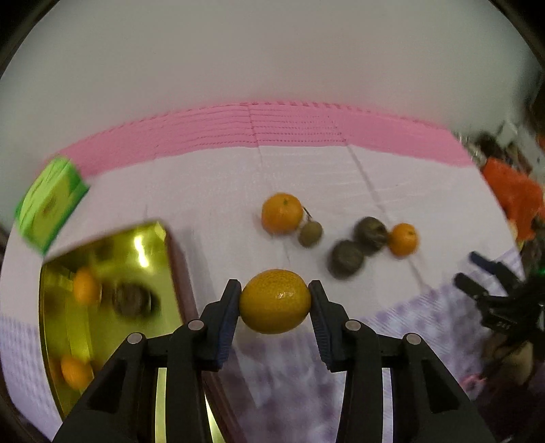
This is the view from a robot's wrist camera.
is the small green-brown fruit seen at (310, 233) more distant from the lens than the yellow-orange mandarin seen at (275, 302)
Yep.
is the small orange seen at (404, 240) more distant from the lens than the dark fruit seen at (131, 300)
Yep.
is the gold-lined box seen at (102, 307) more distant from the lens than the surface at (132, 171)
Nope.
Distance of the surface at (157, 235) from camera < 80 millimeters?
Nope.
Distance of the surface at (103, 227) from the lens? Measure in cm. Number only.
21.5
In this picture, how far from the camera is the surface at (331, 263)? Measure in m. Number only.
0.220
